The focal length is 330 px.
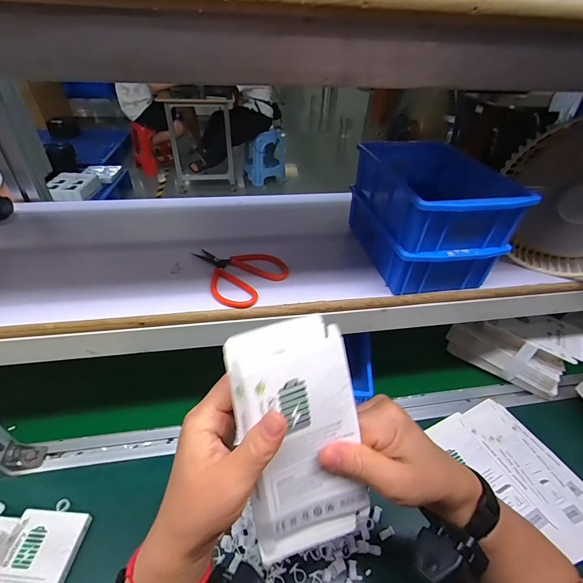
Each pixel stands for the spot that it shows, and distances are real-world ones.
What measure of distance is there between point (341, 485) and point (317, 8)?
0.305 m

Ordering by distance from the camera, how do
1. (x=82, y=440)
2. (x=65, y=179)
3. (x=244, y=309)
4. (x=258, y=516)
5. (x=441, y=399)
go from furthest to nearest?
(x=65, y=179), (x=441, y=399), (x=82, y=440), (x=244, y=309), (x=258, y=516)

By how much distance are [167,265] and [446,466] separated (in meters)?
0.368

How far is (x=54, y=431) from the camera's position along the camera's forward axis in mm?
516

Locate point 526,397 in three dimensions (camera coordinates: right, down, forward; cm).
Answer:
(39.6, 17.9, 54.8)

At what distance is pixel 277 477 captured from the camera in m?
0.224

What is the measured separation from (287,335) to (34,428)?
506 millimetres

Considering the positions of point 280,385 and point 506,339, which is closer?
point 280,385

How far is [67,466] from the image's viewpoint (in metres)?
0.441

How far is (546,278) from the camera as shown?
0.431 metres

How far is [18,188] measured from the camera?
529 millimetres

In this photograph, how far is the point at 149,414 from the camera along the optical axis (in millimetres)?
591

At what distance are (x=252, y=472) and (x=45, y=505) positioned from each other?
0.371 meters

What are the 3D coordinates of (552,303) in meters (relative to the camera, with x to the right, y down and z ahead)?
(0.348, 0.015, 0.433)

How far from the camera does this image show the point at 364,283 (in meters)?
0.443

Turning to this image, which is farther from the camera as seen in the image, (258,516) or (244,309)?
(244,309)

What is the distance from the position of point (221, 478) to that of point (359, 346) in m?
0.407

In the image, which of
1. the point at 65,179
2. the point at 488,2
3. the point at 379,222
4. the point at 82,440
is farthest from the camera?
the point at 65,179

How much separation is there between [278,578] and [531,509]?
319 mm

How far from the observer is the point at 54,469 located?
437 millimetres

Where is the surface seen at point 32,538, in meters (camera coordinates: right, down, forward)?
(-0.292, 0.279, 0.368)

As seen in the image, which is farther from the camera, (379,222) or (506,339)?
(506,339)

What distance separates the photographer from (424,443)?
0.805ft
